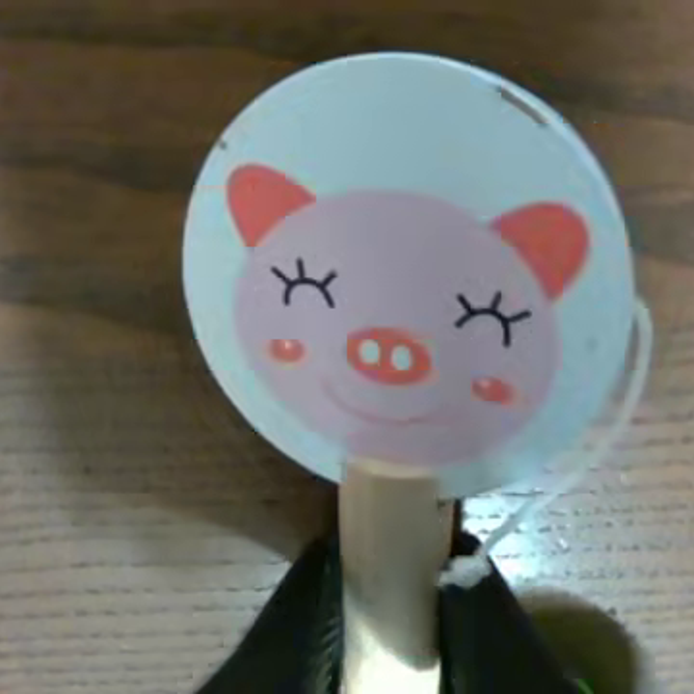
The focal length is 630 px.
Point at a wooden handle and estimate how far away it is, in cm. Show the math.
Pixel: (398, 519)
Opposite edges: (344, 577), (436, 577)
Span in pixels = 436 - 344 = 92 px
Physical span: about 1.2 cm
Distance = focal length * physical span / span in pixels = 630 * 1.2 / 92 = 8.2 cm
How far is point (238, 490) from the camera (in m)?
0.094
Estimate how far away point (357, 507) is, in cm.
7.8
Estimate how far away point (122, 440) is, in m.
0.090
